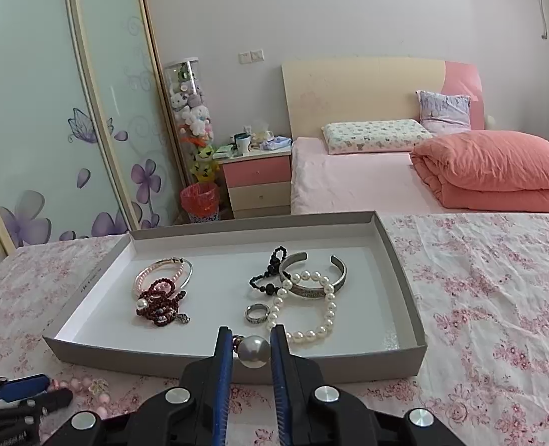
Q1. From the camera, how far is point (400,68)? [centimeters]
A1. Close to 185 centimeters.

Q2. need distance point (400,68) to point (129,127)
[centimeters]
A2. roughly 181 centimeters

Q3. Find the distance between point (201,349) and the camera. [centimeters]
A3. Roughly 24 centimeters.

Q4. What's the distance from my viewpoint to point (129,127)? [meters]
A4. Looks like 1.65 meters.

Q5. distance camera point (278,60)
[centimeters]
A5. It's roughly 197 centimeters from the lens.

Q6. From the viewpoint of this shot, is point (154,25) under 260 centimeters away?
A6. Yes.

